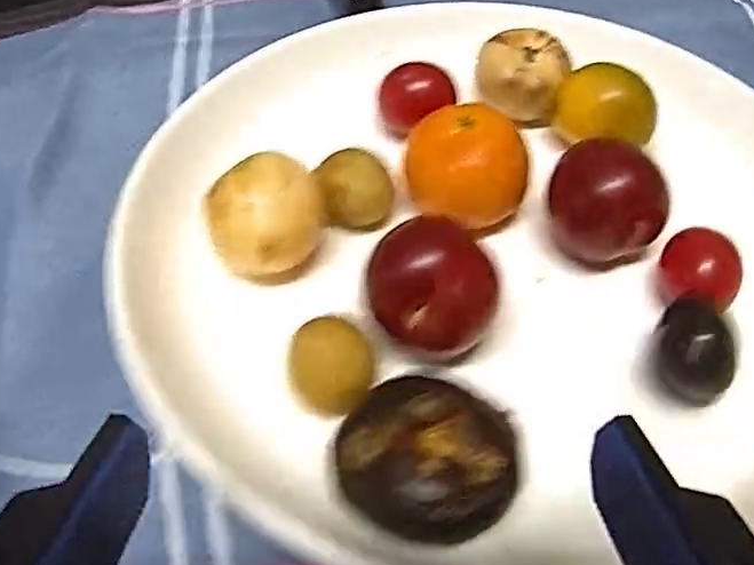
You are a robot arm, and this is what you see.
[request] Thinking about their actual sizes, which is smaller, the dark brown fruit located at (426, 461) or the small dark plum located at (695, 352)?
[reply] small dark plum
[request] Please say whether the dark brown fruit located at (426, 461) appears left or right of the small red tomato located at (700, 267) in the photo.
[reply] left
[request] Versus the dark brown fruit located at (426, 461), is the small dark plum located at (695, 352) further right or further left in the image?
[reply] right
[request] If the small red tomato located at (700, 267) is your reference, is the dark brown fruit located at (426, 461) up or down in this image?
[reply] down
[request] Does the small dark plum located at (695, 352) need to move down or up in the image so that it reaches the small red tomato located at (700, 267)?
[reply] up
